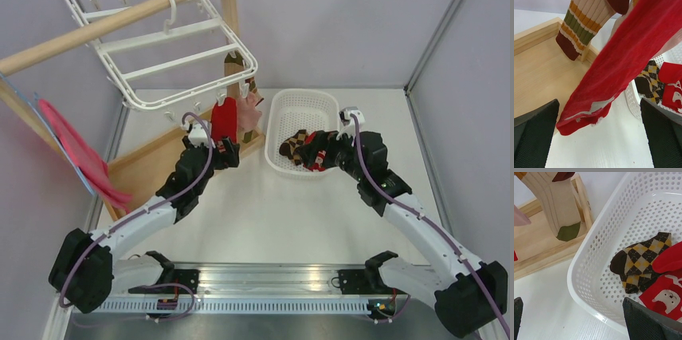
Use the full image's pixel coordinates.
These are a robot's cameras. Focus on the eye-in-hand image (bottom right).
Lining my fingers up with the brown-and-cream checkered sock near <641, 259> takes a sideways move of 13.9 centimeters to the right.
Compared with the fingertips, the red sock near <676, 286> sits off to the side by 18.3 centimeters to the right.
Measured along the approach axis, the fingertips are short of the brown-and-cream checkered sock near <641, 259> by 17.2 centimeters.
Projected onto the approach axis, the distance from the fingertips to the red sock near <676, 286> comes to 10.0 centimeters.
